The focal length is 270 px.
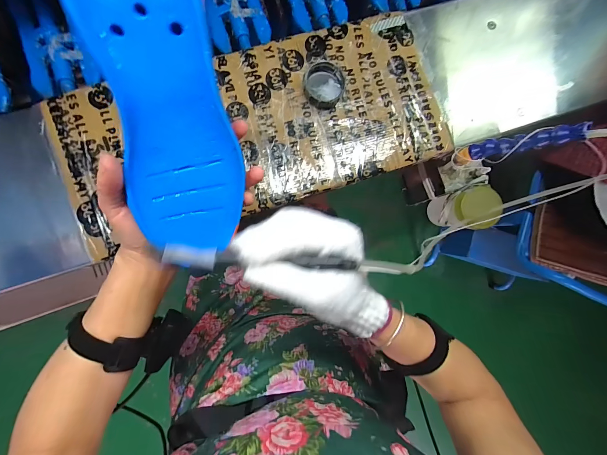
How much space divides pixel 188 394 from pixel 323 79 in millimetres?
496

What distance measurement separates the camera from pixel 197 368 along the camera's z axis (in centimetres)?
39.8

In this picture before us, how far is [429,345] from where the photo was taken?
0.960 feet

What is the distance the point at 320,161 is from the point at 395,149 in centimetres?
12.3

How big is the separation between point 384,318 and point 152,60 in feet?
0.93

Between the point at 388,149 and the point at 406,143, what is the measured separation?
0.103 ft

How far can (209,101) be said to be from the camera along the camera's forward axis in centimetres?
21.7

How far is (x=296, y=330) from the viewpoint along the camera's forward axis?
38.4 centimetres

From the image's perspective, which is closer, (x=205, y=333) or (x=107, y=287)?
(x=107, y=287)

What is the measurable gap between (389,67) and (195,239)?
1.310 feet

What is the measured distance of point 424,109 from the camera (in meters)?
0.44

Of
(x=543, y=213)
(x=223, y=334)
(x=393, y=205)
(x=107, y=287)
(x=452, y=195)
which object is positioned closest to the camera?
(x=107, y=287)

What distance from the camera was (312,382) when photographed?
12.82 inches

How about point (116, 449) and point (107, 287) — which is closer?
point (107, 287)

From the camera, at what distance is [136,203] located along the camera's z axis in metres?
0.23

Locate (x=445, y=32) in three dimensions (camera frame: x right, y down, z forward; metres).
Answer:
(0.239, -0.328, 0.454)

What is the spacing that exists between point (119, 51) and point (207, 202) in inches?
4.89

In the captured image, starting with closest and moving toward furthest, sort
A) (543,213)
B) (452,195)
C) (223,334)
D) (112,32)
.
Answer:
(112,32)
(223,334)
(452,195)
(543,213)

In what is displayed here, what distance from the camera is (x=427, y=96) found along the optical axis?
438 millimetres

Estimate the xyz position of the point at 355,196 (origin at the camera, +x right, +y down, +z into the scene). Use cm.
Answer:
(21.0, -12.6, 110.8)

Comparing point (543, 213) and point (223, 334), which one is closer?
point (223, 334)

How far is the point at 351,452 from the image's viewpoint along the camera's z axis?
0.20m

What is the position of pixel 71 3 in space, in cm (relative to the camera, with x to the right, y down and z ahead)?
(-13.4, -13.0, 15.8)
